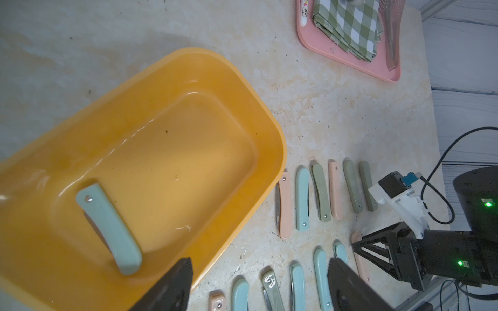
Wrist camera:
In which direction and by how much should the end effector translate sideways to align with the pink tray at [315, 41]? 120 mm to the right.
would 150 mm of forward travel leave the gripper short of the pink tray Yes.
Teleop question: on the wrist feed, do I drive up or down to aim at the pink tray? Up.
